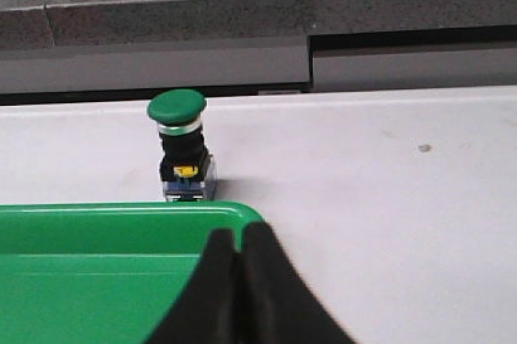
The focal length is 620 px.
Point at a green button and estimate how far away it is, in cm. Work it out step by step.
Location: (175, 106)
Edge pixels: (149, 107), (204, 107)
Span in the image = 204 - 149 = 55 px
True span ~ 3.6 cm
Distance from the camera = focal length * true span / span in the image = 620 * 3.6 / 55 = 40.6 cm
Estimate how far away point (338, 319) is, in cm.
32.8
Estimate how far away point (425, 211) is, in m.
0.397
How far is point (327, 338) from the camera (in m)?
0.076
